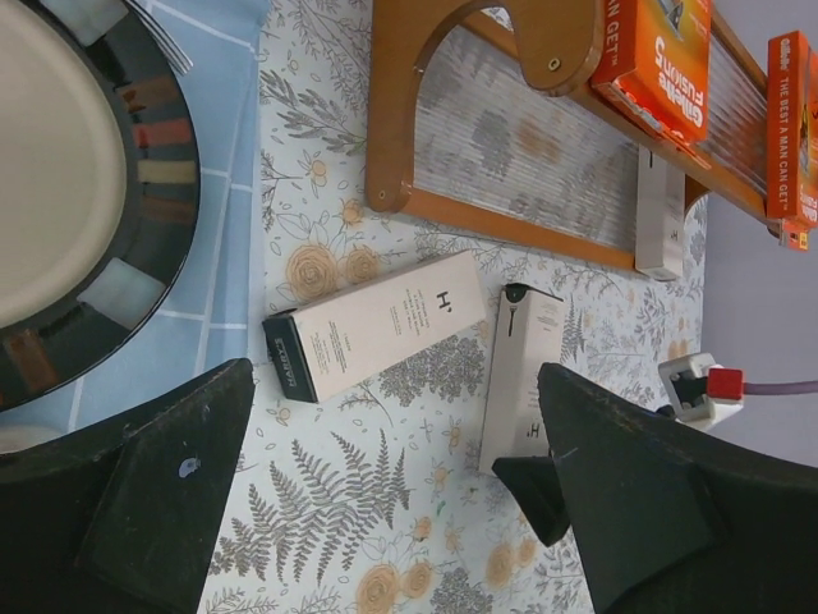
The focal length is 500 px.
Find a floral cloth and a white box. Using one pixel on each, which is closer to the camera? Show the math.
Floral cloth: at (364, 512), depth ≈ 36.0 cm
White box: at (660, 192), depth ≈ 58.1 cm
Compare the depths: 36.0 < 58.1
Closer to the camera: floral cloth
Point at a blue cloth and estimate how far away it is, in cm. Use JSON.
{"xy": [197, 329], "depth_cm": 27.3}
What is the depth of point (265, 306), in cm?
31.1
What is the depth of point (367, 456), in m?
0.362
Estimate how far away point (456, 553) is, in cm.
42.2
